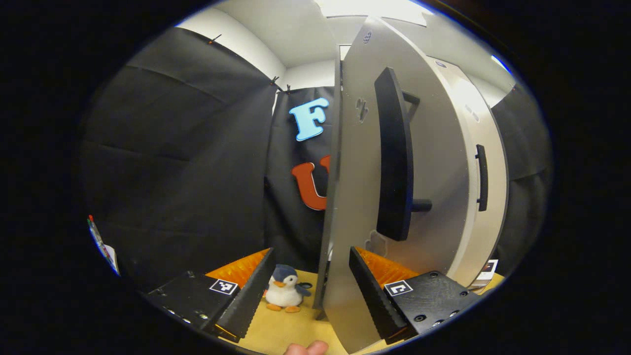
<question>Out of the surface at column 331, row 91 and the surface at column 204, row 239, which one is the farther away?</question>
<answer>The surface at column 331, row 91</answer>
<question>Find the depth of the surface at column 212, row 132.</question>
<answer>Roughly 0.608 m</answer>
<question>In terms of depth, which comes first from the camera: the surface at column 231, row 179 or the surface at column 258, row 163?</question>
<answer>The surface at column 231, row 179</answer>
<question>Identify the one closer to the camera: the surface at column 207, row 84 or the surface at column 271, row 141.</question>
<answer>The surface at column 207, row 84</answer>
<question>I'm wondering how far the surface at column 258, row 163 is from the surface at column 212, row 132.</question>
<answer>Roughly 0.373 m</answer>
